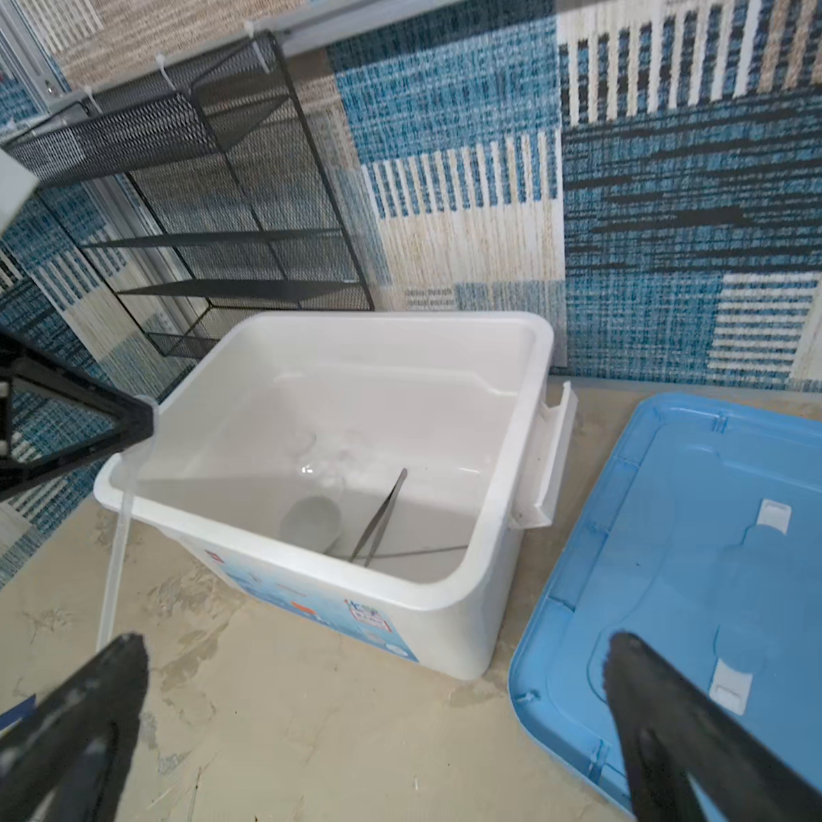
Estimate how much forward motion is left before the fingertips draw level with the blue lid @ x=809, y=556.
Around 19.5 cm
Estimate how much forward motion is left before the fingertips draw level with the metal tweezers @ x=387, y=507.
Around 32.6 cm
Estimate how much forward motion is left before the fingertips draw level with the white bin @ x=326, y=400.
Around 39.5 cm
Looking at the image, does the white bin @ x=326, y=400 sit to the right of the end effector? Yes or no?
No
